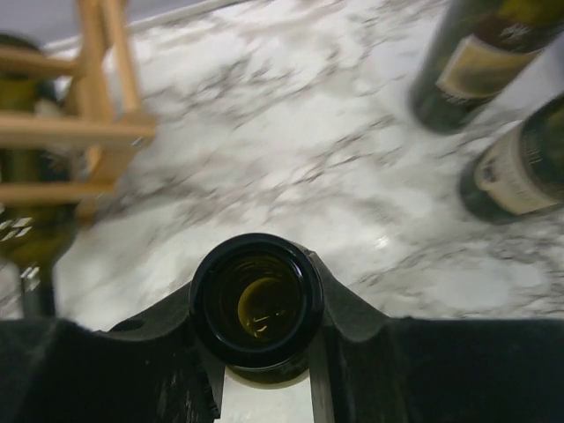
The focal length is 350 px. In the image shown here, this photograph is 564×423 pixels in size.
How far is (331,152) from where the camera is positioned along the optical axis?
1.221 ft

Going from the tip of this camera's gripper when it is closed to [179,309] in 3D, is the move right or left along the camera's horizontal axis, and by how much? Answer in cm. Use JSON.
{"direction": "left", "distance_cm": 2.0}

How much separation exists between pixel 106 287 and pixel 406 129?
36.9 cm

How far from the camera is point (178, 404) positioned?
64 mm

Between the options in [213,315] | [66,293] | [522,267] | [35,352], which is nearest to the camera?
[35,352]

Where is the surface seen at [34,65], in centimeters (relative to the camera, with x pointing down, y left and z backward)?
(-13.0, 21.9, -29.8)

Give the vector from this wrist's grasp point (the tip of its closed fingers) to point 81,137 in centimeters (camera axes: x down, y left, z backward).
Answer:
(-6.4, 11.4, -5.3)

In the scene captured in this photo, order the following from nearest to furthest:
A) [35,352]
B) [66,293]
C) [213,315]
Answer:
[35,352]
[213,315]
[66,293]

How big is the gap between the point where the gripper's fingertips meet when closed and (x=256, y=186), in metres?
0.23

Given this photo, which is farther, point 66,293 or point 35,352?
point 66,293

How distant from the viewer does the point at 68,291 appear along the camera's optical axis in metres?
0.38

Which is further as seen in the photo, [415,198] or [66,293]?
[66,293]

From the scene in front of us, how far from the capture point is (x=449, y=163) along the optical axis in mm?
356

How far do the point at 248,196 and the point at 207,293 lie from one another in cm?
28.3

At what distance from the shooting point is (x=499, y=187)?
26.5 cm

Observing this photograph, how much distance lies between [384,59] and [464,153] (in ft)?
0.45

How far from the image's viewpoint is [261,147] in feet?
1.25

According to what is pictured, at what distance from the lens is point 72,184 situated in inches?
11.08

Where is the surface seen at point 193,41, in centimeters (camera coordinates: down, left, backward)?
(-20.8, 11.0, -41.4)

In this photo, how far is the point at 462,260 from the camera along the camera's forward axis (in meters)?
0.34

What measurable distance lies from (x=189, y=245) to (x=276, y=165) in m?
0.13

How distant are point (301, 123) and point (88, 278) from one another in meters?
0.29

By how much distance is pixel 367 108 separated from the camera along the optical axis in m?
0.38

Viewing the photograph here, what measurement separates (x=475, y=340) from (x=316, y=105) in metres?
0.38

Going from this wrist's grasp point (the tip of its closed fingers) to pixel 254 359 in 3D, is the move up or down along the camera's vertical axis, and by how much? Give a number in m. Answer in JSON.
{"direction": "down", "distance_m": 0.024}

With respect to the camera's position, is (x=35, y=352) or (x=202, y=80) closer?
(x=35, y=352)

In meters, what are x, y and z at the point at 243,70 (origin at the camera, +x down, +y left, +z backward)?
(-0.166, 0.048, -0.400)
